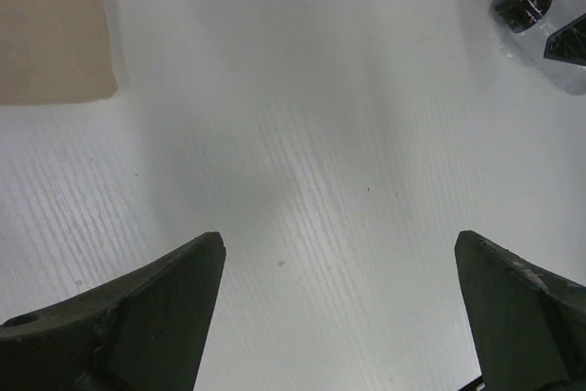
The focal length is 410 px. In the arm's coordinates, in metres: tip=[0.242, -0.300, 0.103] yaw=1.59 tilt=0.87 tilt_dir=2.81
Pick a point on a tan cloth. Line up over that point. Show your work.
Tan cloth: at (22, 27)
Spot straight below the gripper: (279, 211)
Offset right in the image: about -0.111 m
Offset up in the image: about 0.084 m
Image right, in the arm's axes = (cos(yaw), sin(yaw)) = (cos(1.59), sin(1.59)) = (-0.019, 1.000)
Image up, in the arm's axes = (-sin(yaw), cos(yaw)) = (-1.000, -0.019)
Move = offset right * image right + offset up * image up = -0.111 * (-0.019, 1.000) + 0.084 * (-1.000, -0.019) = (-0.082, -0.113) m
New position = tip + move = (0.242, -0.300) + (-0.082, -0.113) = (0.160, -0.413) m
Distance to move = sqrt((-0.082)^2 + (-0.113)^2) = 0.140 m
Lined up before the move (within 0.02 m)? 0.140 >= 0.02, so no
